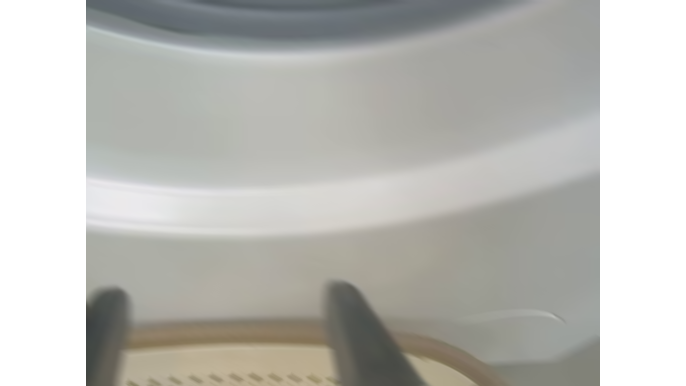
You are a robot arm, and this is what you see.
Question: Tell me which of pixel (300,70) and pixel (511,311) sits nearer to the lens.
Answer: pixel (300,70)

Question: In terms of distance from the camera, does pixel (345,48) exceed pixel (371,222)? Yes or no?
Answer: no

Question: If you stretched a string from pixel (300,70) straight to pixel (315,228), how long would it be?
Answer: approx. 0.075 m

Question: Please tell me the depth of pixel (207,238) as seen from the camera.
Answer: approx. 0.197 m

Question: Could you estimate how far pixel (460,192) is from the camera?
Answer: approx. 0.212 m

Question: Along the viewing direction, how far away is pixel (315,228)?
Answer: approx. 0.210 m

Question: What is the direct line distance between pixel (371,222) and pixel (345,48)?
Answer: approx. 0.082 m

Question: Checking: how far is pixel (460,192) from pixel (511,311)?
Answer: approx. 0.140 m

